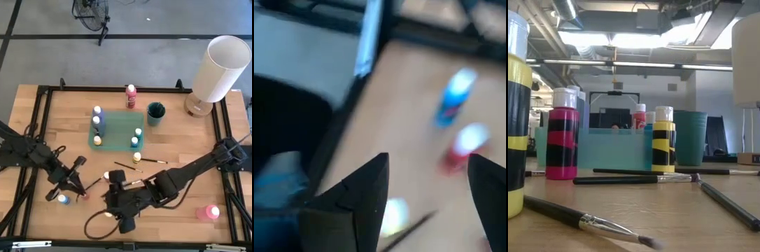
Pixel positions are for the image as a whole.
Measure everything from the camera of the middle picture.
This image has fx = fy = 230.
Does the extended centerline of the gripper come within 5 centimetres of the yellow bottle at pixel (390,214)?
No.

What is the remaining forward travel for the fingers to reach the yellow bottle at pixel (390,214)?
74 millimetres.

